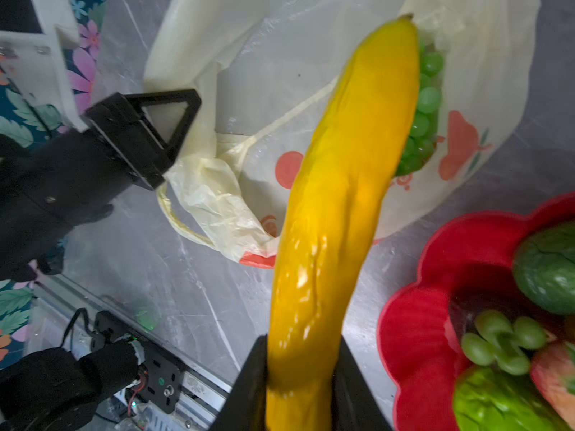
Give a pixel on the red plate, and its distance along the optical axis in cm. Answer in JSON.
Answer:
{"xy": [418, 317], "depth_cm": 22.2}

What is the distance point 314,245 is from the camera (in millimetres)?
66

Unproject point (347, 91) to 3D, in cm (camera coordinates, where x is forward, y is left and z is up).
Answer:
(6.7, -1.7, 3.3)

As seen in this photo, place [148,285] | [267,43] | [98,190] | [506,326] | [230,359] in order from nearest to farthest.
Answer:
[506,326] < [98,190] < [267,43] < [230,359] < [148,285]

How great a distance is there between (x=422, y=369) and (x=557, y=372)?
3.71 inches

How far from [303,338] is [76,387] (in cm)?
36.5

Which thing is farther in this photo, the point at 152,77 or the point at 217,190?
the point at 217,190

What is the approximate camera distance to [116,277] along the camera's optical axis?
431 mm

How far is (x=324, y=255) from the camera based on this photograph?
2.59 inches

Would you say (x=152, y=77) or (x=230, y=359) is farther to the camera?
(x=230, y=359)

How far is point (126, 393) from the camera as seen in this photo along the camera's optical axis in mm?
401

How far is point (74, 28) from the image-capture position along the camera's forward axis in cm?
17.6

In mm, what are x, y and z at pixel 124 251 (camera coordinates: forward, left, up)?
(424, 275, -57)

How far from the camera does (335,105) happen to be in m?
0.069

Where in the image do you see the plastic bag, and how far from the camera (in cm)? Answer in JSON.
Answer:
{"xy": [265, 93], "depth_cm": 31.2}

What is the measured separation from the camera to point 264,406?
0.250ft

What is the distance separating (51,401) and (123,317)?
156mm

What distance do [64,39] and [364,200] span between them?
0.239 metres

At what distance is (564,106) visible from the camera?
0.195 meters
